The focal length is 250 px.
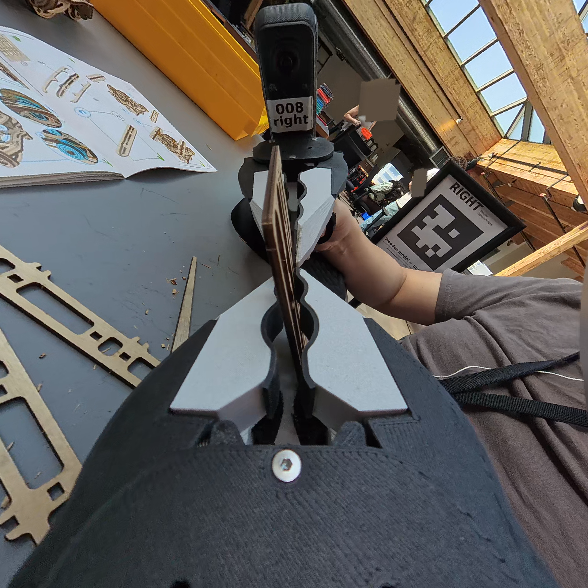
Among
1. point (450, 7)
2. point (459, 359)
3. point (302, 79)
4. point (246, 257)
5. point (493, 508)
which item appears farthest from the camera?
point (450, 7)

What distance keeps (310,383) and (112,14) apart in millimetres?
595

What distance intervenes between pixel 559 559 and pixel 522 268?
511.1 centimetres

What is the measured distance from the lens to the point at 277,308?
0.10 meters

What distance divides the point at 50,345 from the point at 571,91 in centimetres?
528.1

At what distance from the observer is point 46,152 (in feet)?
0.51

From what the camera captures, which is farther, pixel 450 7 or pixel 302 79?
pixel 450 7

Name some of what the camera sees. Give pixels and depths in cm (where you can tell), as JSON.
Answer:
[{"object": "open instruction booklet", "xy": [79, 127], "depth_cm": 19.1}, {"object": "thin flat wooden panel", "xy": [280, 242]}, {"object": "grey table", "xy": [127, 238], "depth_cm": 16.8}]

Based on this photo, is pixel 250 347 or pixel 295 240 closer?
pixel 250 347

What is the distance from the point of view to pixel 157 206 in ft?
0.68

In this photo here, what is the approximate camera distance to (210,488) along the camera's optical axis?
0.05 m

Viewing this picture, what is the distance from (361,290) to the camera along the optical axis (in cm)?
40.5

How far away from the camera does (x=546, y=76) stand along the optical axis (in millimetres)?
3039

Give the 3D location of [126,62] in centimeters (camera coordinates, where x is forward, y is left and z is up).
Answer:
(33.3, 22.5, 31.3)

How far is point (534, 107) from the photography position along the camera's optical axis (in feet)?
10.74

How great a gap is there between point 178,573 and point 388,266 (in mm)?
407

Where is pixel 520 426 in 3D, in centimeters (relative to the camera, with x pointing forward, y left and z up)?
(23.7, -21.7, -12.7)

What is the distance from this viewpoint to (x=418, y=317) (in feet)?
1.36
